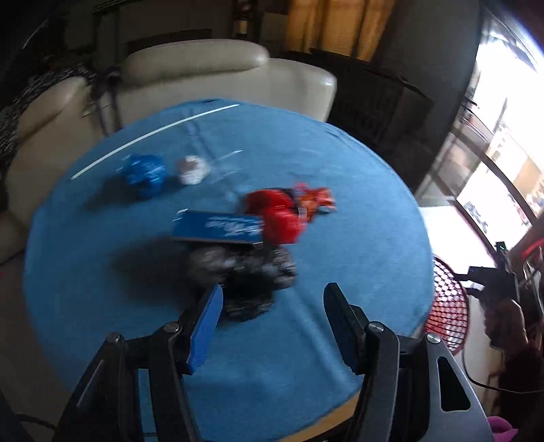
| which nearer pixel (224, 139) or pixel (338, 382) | Pixel (338, 382) |
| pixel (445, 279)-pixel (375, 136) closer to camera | Pixel (445, 279) |
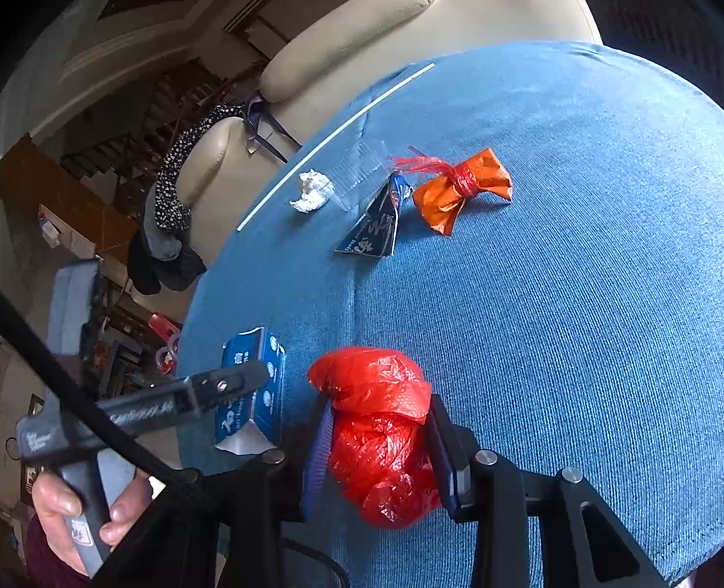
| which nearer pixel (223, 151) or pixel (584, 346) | Pixel (584, 346) |
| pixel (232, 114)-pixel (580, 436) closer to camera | Pixel (580, 436) |
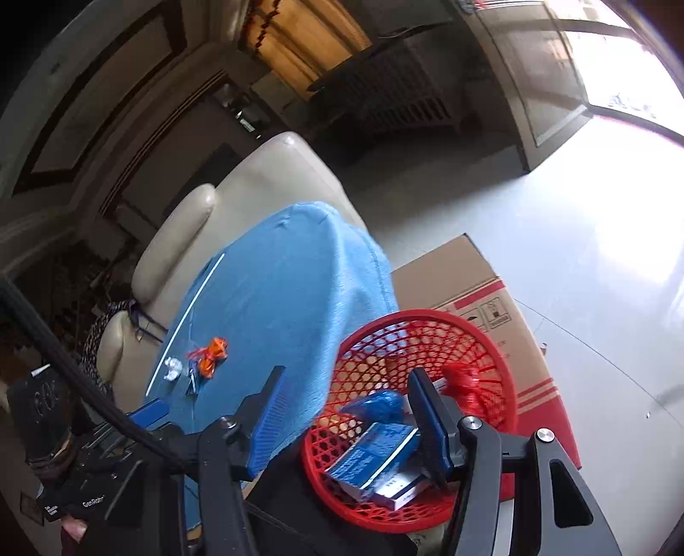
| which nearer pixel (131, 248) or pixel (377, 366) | Pixel (377, 366) |
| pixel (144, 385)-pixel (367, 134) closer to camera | Pixel (144, 385) |
